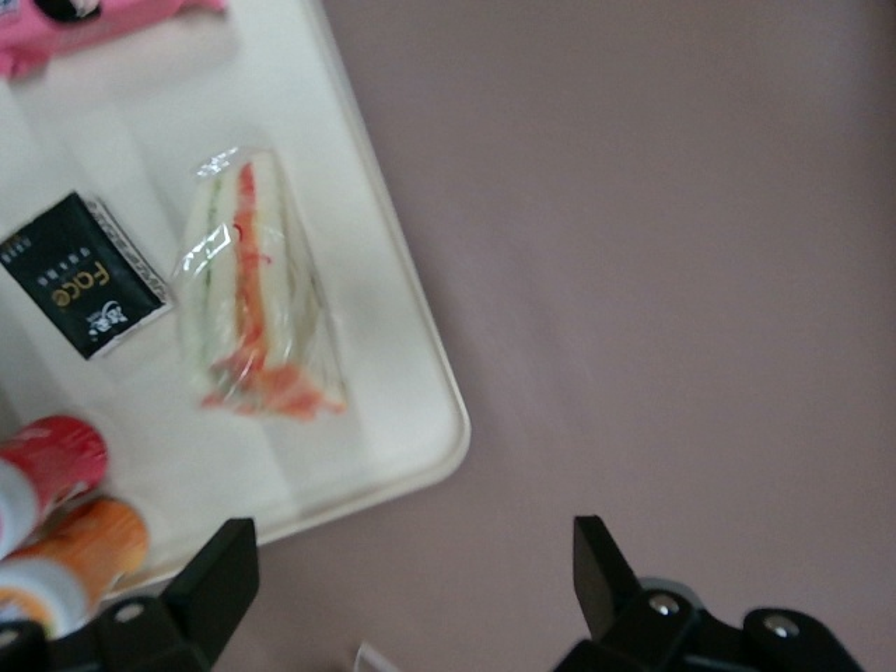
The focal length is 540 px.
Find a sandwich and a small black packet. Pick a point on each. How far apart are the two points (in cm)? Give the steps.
Sandwich: at (254, 294), depth ≈ 23.2 cm
Small black packet: at (84, 294), depth ≈ 27.6 cm
Difference across the image ≈ 10.5 cm
Depth difference = 27.6 - 23.2 = 4.4 cm
Total distance = √(difference across the image² + depth difference²) = √(10.5² + 4.4²) = 11.4 cm
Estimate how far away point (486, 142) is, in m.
0.310
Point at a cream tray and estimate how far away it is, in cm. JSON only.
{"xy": [406, 350], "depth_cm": 32.3}
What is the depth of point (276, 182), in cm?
29.7
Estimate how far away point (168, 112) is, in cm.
29.4
